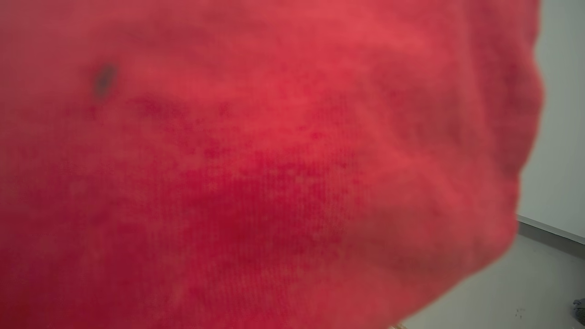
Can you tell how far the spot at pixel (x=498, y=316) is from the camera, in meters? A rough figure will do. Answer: 0.47 meters, roughly.
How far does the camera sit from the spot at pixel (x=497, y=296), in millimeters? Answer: 505 millimeters.
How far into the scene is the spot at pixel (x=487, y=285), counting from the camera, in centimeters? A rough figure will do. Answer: 53 centimeters from the camera.
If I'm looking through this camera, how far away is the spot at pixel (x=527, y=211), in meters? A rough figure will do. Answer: Estimated at 0.57 meters.
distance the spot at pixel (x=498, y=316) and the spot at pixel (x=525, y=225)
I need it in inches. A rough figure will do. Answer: roughly 11 inches
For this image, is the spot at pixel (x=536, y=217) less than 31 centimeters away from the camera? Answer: no
